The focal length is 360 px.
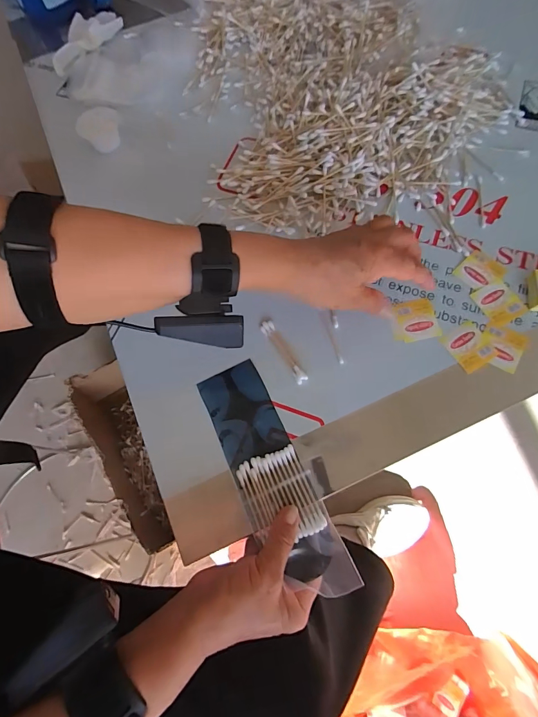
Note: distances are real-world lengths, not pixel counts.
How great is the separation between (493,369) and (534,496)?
0.559 meters

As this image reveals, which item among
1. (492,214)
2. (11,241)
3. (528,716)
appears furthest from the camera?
(528,716)

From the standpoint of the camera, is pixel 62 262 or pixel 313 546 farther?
pixel 313 546

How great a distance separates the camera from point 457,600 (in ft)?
2.217

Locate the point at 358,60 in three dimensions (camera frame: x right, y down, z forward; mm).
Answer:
(117, -393, 481)

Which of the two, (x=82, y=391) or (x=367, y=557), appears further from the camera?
(x=82, y=391)

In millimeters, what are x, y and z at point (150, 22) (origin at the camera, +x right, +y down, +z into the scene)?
(-177, -500, 543)

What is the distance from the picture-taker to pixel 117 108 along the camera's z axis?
0.484m

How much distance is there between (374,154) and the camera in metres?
0.428

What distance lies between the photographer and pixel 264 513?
1.029ft

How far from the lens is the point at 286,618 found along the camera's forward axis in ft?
0.886

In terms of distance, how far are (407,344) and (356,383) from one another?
2.60 inches

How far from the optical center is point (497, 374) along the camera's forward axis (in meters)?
0.349

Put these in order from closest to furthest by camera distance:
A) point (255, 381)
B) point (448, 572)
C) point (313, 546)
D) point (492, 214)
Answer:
point (313, 546) < point (255, 381) < point (492, 214) < point (448, 572)

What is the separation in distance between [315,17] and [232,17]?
0.115 metres

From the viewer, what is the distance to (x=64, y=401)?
0.834 meters

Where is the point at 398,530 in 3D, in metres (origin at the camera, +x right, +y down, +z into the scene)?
(0.241, 0.320, 0.679)

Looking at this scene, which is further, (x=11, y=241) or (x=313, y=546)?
(x=313, y=546)

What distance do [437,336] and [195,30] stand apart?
559 millimetres

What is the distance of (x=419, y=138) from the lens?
429 mm

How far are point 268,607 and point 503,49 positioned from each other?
71.5 cm

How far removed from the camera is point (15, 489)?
2.456ft

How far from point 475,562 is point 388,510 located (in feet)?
0.686
